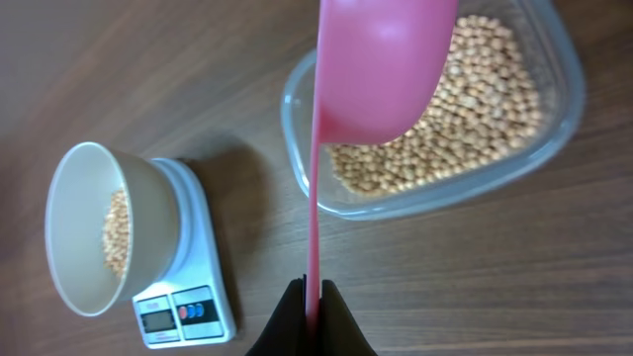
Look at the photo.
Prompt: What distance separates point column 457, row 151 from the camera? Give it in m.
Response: about 0.192 meters

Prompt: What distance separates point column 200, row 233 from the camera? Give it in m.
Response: about 0.339 meters

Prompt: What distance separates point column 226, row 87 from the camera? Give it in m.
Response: about 0.360 meters

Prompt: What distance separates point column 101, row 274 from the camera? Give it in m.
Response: about 0.358 meters

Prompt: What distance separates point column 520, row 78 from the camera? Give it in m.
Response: about 0.184 meters

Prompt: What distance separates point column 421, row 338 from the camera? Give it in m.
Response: about 0.240 meters

